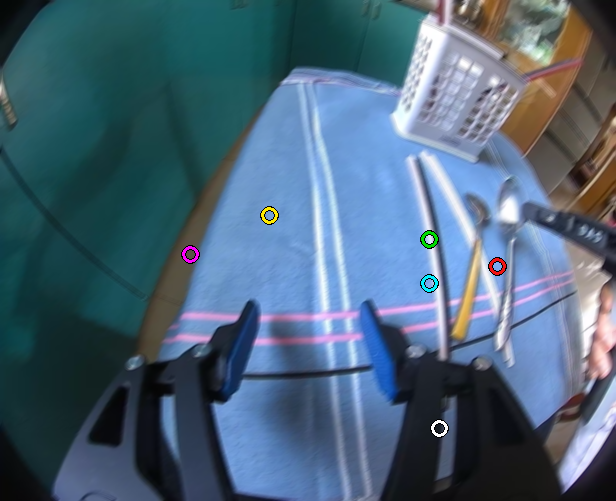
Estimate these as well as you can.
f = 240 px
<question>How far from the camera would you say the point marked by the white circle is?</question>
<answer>Roughly 40 millimeters.</answer>
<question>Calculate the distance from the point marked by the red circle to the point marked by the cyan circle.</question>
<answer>Roughly 103 millimeters.</answer>
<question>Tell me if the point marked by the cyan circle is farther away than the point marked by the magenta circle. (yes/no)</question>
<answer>No.</answer>
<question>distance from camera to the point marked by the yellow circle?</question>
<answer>Roughly 178 millimeters.</answer>
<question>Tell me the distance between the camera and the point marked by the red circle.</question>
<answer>Roughly 186 millimeters.</answer>
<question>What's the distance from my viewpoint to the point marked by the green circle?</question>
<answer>Roughly 186 millimeters.</answer>
